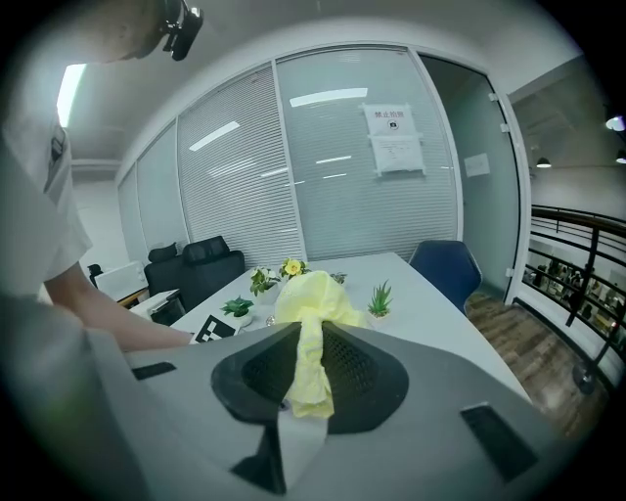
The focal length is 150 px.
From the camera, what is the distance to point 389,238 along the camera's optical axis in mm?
883

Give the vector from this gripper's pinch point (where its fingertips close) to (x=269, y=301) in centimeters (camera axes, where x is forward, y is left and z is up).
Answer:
(43.3, 15.1, -15.1)

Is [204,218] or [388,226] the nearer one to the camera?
[388,226]

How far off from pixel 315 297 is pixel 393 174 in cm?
98.1

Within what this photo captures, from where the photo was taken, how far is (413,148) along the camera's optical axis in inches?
27.76

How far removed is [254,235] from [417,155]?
48.45 inches

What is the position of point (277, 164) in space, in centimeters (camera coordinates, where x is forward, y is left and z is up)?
(89.7, 22.1, 56.3)

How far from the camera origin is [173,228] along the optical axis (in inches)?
47.16

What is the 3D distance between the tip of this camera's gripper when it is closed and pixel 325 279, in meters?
0.04

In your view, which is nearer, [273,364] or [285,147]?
[273,364]

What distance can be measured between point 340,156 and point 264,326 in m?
0.97

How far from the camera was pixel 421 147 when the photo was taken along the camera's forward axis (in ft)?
2.27

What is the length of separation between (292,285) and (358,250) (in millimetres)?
882

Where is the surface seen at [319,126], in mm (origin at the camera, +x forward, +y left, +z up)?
(791, -58, 790)

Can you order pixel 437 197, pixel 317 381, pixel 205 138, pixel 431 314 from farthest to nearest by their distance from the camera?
1. pixel 205 138
2. pixel 437 197
3. pixel 431 314
4. pixel 317 381

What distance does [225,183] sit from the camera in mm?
991

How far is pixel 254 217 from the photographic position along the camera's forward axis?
1.01 metres

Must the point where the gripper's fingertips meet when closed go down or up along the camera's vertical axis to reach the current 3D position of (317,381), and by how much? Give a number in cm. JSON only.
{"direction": "down", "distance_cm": 5.0}

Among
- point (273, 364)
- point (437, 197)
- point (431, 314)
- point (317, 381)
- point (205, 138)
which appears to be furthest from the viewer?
point (205, 138)

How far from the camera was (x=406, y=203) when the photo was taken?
81.3 centimetres

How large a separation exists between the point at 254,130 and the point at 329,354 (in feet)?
4.18

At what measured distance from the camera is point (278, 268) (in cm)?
97.9

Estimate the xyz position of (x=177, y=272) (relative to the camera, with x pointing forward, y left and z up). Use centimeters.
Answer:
(94.8, 107.5, -19.1)

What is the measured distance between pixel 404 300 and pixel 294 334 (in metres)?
0.46

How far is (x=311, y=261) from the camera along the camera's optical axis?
3.199ft

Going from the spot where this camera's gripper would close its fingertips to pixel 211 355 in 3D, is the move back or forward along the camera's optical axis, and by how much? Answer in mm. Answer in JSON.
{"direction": "back", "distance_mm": 57}

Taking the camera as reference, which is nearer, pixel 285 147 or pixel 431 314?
pixel 431 314
